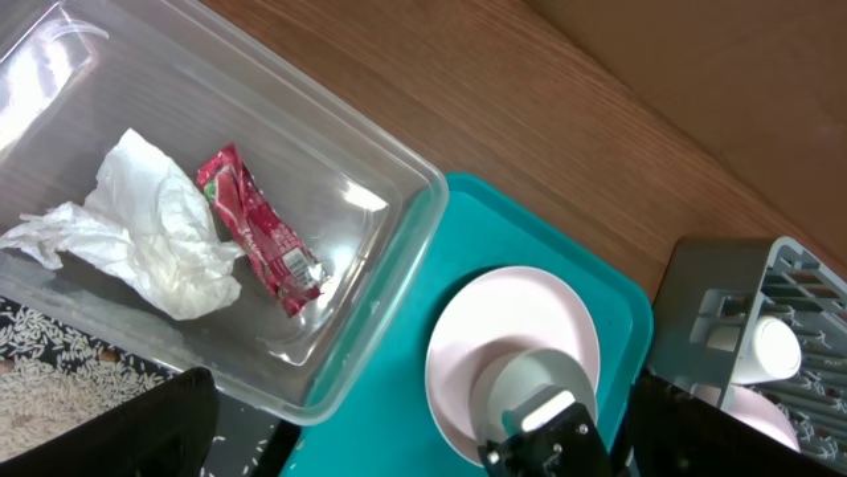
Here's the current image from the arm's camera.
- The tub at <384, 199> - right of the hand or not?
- No
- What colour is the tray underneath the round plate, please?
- Turquoise
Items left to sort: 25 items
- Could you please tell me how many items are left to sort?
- There are 25 items left to sort.
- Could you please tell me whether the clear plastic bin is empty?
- No, the clear plastic bin has things inside it.
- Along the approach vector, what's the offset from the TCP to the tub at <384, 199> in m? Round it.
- 0.29 m
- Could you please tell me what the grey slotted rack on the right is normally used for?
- It is normally used for holding dishes while they drain and dry.
